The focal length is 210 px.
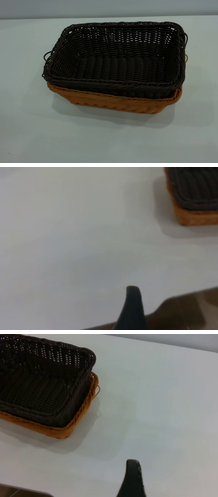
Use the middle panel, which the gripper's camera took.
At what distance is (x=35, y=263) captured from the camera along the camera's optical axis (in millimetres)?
508

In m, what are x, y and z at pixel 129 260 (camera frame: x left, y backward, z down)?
(-0.044, -0.505, 0.023)

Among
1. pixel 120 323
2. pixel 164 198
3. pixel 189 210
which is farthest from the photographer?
pixel 164 198

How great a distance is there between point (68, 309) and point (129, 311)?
1.283ft

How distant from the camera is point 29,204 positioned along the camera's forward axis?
58.4 centimetres

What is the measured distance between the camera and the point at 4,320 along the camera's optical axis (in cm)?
45.3

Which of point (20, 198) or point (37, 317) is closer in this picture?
point (37, 317)

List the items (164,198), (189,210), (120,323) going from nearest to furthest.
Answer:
(120,323) < (189,210) < (164,198)

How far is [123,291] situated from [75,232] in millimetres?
197

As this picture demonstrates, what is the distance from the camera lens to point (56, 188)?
60.7 cm

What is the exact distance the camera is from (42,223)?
1.828 ft

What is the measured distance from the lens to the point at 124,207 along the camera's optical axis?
1.878ft

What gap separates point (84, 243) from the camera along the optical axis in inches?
20.80

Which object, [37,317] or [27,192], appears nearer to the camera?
[37,317]

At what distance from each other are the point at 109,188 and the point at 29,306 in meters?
0.378

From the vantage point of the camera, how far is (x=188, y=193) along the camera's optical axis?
1.723ft

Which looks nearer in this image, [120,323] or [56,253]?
[120,323]

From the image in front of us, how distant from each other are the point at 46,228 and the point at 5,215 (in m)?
0.123

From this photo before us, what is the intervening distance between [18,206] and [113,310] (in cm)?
38.3

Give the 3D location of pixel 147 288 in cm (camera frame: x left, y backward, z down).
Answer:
(-8.2, -47.4, 8.6)

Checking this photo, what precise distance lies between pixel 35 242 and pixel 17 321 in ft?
0.626

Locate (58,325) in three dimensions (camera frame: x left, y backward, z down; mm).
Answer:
(111, -446, 158)

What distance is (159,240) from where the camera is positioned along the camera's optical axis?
0.526 metres
